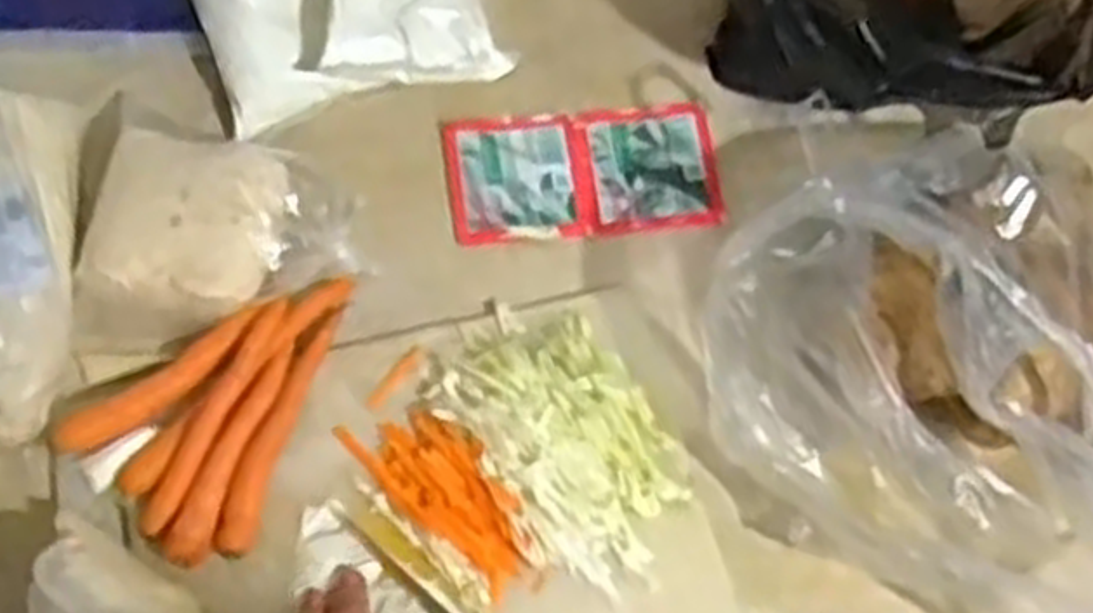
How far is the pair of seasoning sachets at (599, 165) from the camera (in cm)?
78.3
